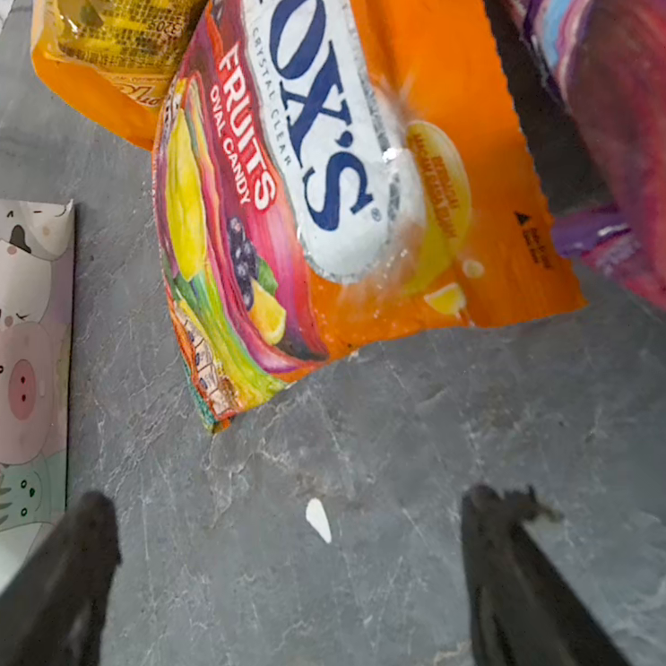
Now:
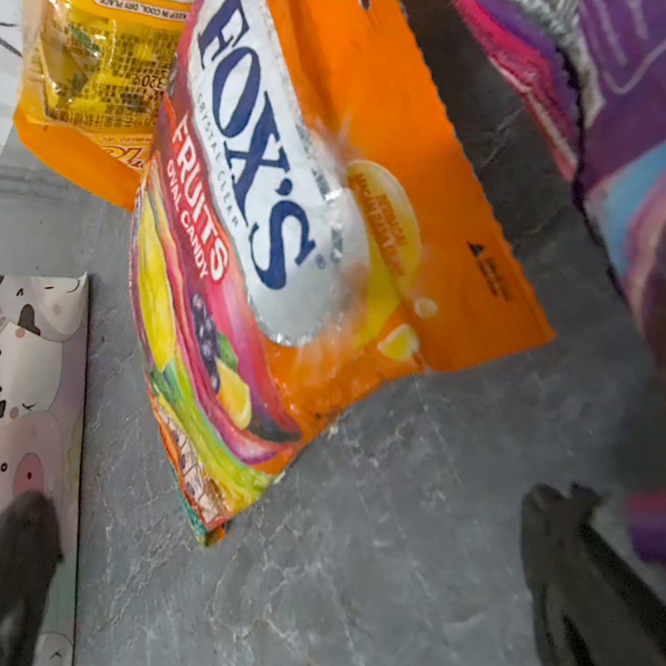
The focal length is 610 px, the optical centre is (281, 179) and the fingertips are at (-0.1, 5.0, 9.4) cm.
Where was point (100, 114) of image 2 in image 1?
[115, 54]
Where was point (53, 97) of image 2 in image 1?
[70, 35]
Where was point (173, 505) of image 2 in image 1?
[168, 385]
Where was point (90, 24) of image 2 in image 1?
out of view
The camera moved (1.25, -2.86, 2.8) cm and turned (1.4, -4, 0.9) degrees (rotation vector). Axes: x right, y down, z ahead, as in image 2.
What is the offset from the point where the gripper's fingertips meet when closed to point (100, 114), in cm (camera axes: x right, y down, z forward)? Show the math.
Same point in image 1: (115, 54)
Lens distortion: small, but non-square pixels can throw off triangulation
Depth: about 21.0 cm
Right of the camera = (x - centre x) * depth / focal length = (100 - 281) * 21.0 / 610 = -6.2 cm
Down from the camera = (y - centre y) * depth / focal length = (114 - 179) * 21.0 / 610 = -2.2 cm
Offset = (right, down, depth) - fingertips = (-6.2, -2.2, 21.0) - (-0.1, 5.0, 9.4) = (-6.1, -7.2, 11.6) cm
Between the fingers? no
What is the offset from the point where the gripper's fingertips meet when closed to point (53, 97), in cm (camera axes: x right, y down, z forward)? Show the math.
Same point in image 1: (70, 35)
Lens distortion: small, but non-square pixels can throw off triangulation
Depth: about 20.3 cm
Right of the camera = (x - centre x) * depth / focal length = (53 - 281) * 20.3 / 610 = -7.6 cm
Down from the camera = (y - centre y) * depth / focal length = (97 - 179) * 20.3 / 610 = -2.7 cm
Offset = (right, down, depth) - fingertips = (-7.6, -2.7, 20.3) - (-0.1, 5.0, 9.4) = (-7.5, -7.7, 10.9) cm
Between the fingers? no
